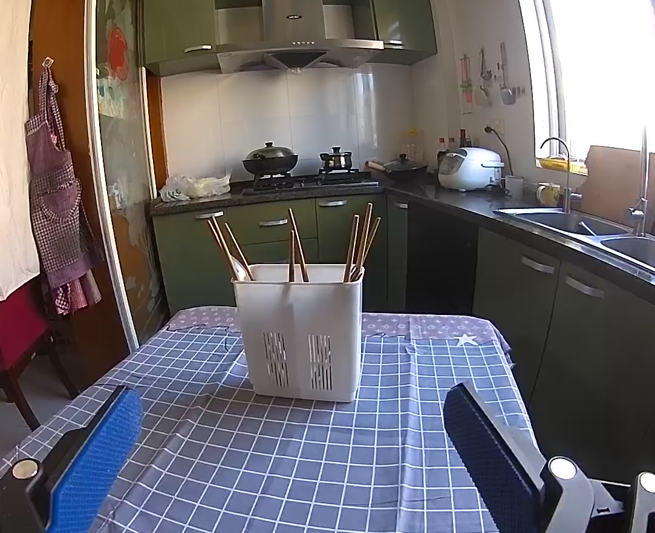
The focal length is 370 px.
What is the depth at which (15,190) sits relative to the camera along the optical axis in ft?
3.205

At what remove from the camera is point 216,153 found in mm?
2263

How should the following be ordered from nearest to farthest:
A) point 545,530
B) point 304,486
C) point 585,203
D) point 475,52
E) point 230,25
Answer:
point 545,530
point 304,486
point 585,203
point 475,52
point 230,25

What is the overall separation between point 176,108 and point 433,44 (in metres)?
1.684

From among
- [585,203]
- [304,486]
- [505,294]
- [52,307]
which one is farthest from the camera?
[52,307]

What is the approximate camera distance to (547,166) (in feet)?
4.674

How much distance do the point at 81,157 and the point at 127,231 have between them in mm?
420

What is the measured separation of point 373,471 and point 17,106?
1.597 metres

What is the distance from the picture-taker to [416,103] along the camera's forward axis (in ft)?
7.871

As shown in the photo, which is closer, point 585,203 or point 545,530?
point 545,530

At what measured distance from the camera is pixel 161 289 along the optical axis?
1.933m

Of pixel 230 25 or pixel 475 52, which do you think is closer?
pixel 475 52

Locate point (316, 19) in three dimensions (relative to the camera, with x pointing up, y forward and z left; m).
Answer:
(1.488, 1.888, 0.025)

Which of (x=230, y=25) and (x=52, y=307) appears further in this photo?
(x=230, y=25)

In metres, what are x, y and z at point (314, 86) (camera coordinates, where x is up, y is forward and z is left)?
(1.198, 2.280, 0.064)

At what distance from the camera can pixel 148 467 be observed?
31.7cm

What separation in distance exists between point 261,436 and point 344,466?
0.102 meters

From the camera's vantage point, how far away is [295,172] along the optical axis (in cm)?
239.6

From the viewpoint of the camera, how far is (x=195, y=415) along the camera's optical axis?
40.6 cm

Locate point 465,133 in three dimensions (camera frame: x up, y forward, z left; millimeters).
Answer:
(786, 2009, -827)

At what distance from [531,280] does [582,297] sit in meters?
0.207

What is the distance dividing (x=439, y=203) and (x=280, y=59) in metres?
1.298

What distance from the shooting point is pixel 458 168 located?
1669mm
